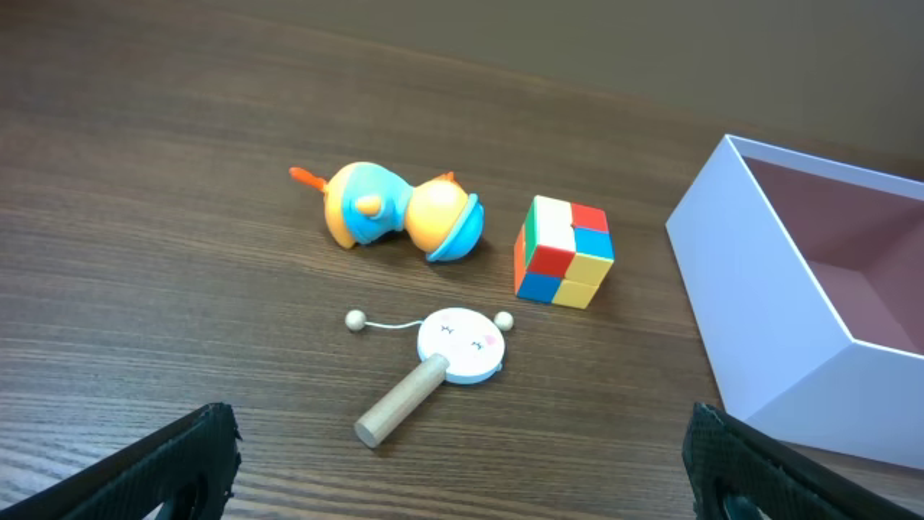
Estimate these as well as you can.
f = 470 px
Question: Which side would I find the multicoloured puzzle cube at (x=563, y=250) on relative to my fingers, left or right? Answer in a sentence.
Answer: I'm going with right.

Question: How much more must the gripper move forward for its fingers to be level with the multicoloured puzzle cube at (x=563, y=250), in inches? Tell me briefly.
Answer: 7.3 inches.

